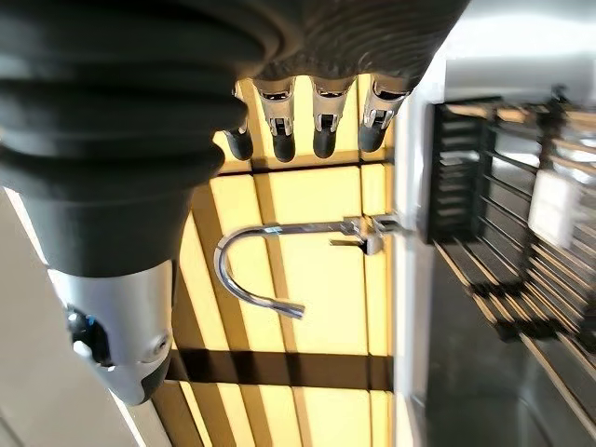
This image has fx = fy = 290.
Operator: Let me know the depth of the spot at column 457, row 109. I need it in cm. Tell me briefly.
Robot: Looks like 38.5 cm.
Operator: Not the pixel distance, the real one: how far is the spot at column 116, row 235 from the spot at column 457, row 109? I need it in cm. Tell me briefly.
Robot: About 44.7 cm, straight-line.
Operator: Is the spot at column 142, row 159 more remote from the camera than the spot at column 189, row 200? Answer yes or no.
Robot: No.
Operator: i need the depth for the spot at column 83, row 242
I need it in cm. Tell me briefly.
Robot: The camera is 6.3 cm from the spot at column 83, row 242.
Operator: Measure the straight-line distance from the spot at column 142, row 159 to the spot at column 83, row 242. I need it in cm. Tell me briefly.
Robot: They're about 2.3 cm apart.
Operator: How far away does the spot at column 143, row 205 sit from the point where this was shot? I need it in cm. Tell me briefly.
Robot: It's roughly 6.3 cm from the lens.
